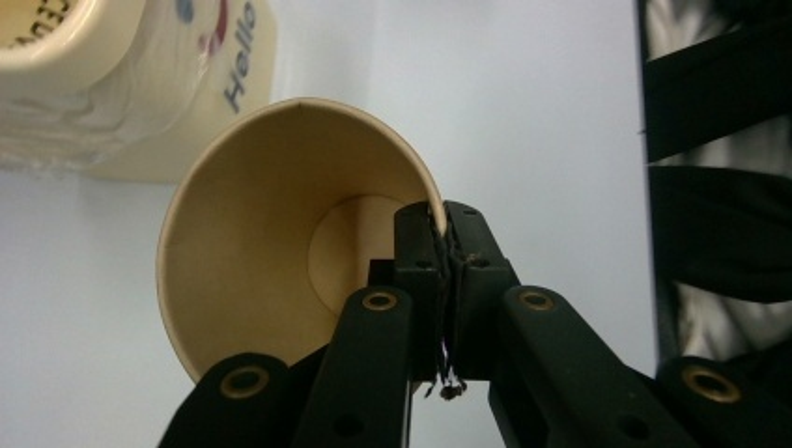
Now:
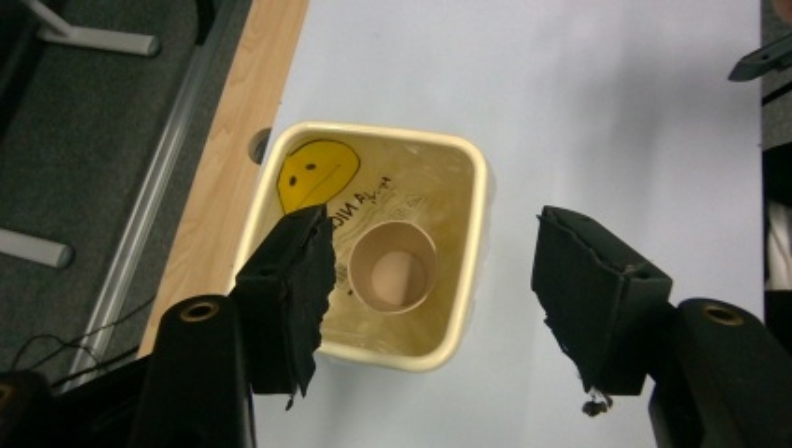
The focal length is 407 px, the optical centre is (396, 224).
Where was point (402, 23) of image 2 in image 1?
out of view
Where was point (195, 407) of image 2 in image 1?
on the gripper
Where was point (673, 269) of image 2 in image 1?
[531, 39]
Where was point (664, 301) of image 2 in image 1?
on the gripper
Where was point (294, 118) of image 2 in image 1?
out of view
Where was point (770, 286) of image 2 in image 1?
[648, 58]
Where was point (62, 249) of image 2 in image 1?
out of view
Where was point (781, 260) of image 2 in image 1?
[659, 27]
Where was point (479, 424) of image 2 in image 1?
hidden
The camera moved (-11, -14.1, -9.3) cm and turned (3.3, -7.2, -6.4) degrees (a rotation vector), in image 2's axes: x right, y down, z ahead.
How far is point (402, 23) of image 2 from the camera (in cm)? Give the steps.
Same point in image 1: out of view, so can't triangulate
Estimated depth ≈ 48.8 cm
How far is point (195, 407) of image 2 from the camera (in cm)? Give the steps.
Same point in image 1: it moves with the camera, so can't triangulate
Estimated depth ≈ 5.2 cm
